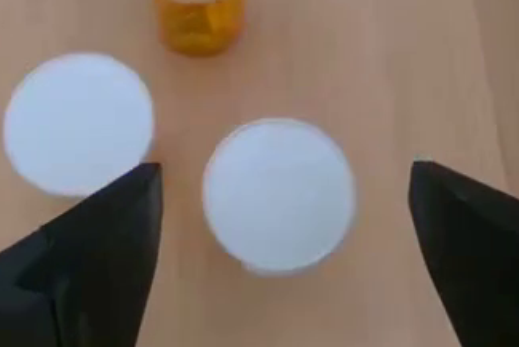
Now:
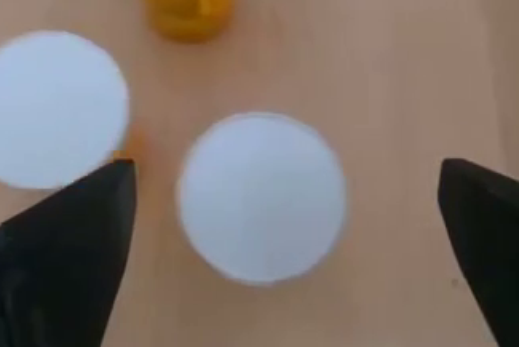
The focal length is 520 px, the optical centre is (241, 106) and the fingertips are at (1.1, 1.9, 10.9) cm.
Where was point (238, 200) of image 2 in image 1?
[259, 197]
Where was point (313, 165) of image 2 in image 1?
[324, 165]
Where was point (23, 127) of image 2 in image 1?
[62, 140]
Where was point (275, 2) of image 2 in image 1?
[279, 16]
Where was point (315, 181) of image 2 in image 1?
[327, 178]
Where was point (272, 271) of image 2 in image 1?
[291, 260]
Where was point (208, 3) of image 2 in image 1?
[219, 21]
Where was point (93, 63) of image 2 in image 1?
[121, 82]
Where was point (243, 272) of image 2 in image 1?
[264, 262]
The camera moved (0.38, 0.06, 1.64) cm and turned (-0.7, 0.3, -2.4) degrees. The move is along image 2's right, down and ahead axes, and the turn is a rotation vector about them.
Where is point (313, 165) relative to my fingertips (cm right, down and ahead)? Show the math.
Match in image 1: (324, 165)
Lens distortion: small
With the camera's turn undone = (324, 165) rotated by (0.7, -0.3, 2.4) degrees = (319, 162)
Parallax in x = 319 - 313 = 6 px, too small to triangulate
Depth ≈ 14.1 cm
Right of the camera = (x - centre x) * depth / focal length = (313 - 241) * 14.1 / 520 = 2.0 cm
Down from the camera = (y - centre y) * depth / focal length = (165 - 106) * 14.1 / 520 = 1.6 cm
From the fingertips = (right, down, depth) - fingertips = (2.0, 1.6, 14.1) - (1.1, 1.9, 10.9) = (0.9, -0.3, 3.2) cm
Is that point where the fingertips would close? no
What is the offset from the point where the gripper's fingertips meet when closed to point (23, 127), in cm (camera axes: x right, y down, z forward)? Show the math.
Match in image 1: (62, 140)
Lens distortion: small
With the camera's turn undone = (62, 140) rotated by (0.7, -0.3, 2.4) degrees = (58, 126)
Parallax in x = 58 - 23 = 35 px
Pixels from centre = 58 - 241 = -183 px
Depth = (focal length * move right - pixels from centre * move ahead) / parallax = (520 * 0.38 - (-183) * 1.64) / 35 = (197.6 - (-300.12)) / 35 = 497.72 / 35 = 14.2 cm
Right of the camera = (x - centre x) * depth / focal length = (23 - 241) * 14.2 / 520 = -6.0 cm
Down from the camera = (y - centre y) * depth / focal length = (127 - 106) * 14.2 / 520 = 0.6 cm
From the fingertips = (right, down, depth) - fingertips = (-6.0, 0.6, 14.2) - (1.1, 1.9, 10.9) = (-7.1, -1.3, 3.3) cm
Is that point where the fingertips would close? no
